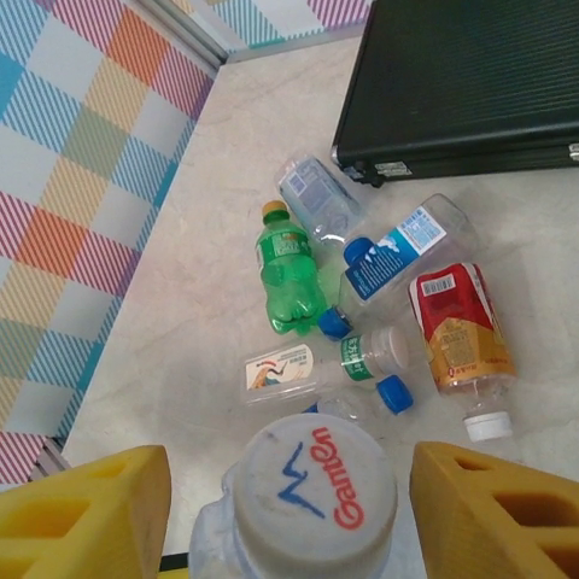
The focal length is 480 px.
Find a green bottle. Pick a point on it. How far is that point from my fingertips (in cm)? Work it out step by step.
Where the fingertips would meet: at (289, 469), depth ≈ 9.3 cm
Green bottle: at (285, 268), depth ≈ 48.7 cm
Forward = object depth − fingertip depth = 48.7 − 9.3 = 39.4 cm
Right of the fingertips ≈ 0.2 cm
Down from the fingertips ≈ -5.8 cm
Straight-line distance = √(forward² + right² + down²) = √(39.4² + 0.2² + (-5.8)²) = 39.8 cm
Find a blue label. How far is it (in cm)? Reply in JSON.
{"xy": [402, 241], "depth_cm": 40.8}
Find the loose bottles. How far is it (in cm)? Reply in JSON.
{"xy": [384, 302], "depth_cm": 41.6}
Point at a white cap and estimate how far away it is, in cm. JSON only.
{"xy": [314, 483], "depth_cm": 9.0}
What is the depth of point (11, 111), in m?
0.66
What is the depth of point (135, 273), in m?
0.78
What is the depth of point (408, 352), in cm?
41.3
